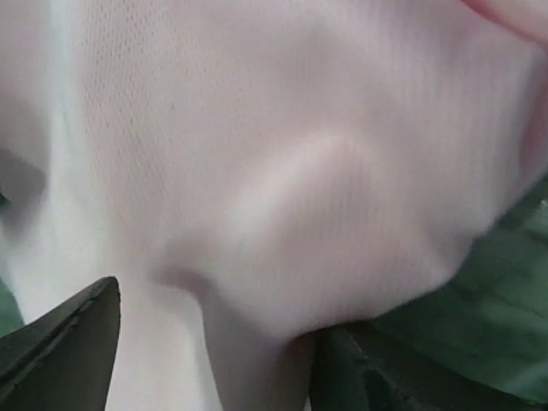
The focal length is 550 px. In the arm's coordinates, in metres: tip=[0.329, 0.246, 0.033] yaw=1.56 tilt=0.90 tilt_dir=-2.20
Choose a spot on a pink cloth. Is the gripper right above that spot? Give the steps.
Pink cloth: at (262, 107)
Going straight down, the gripper lands at: (208, 290)
Error right in the image ≈ 0.018 m
Error up in the image ≈ 0.052 m
Image right, in the arm's axes = (cos(yaw), sin(yaw)) = (cos(1.56), sin(1.56)) = (0.011, 1.000)
Image up, in the arm's axes = (-sin(yaw), cos(yaw)) = (-1.000, 0.011)
Move = error right × image right + error up × image up = 0.018 × (0.011, 1.000) + 0.052 × (-1.000, 0.011) = (-0.052, 0.019) m
Goal = tip + move = (0.329, 0.246) + (-0.052, 0.019) = (0.277, 0.265) m
Distance to move = √((-0.052)² + 0.019²) = 0.055 m
Lined up (within 0.02 m)? 0.055 ≥ 0.02, so no
